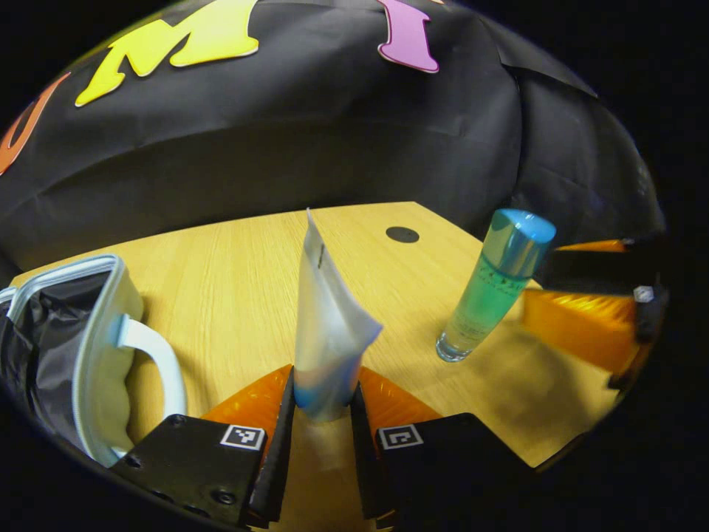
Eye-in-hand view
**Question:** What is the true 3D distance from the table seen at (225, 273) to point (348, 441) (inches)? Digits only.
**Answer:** 8.7

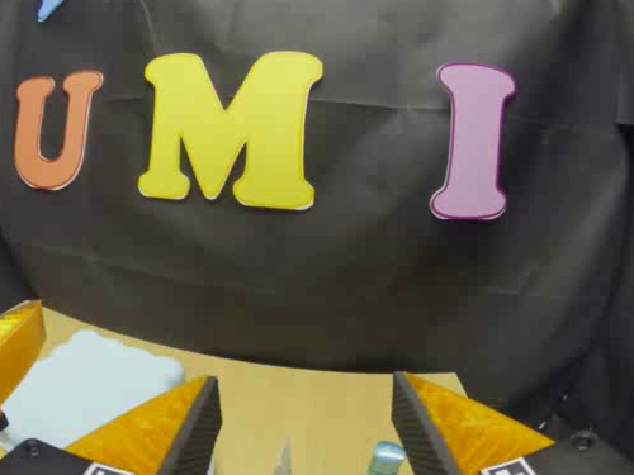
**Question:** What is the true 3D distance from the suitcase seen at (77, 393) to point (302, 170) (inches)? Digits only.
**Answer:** 24.8

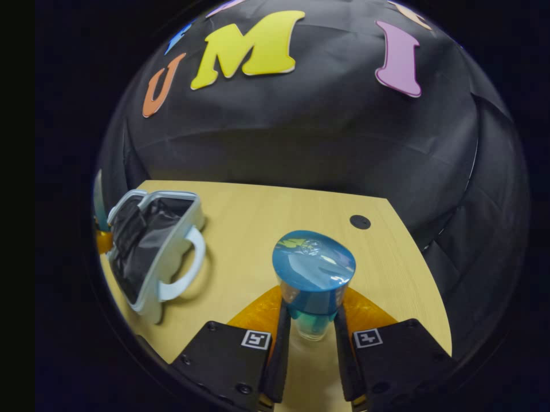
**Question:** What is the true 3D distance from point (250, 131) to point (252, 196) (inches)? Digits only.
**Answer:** 9.3

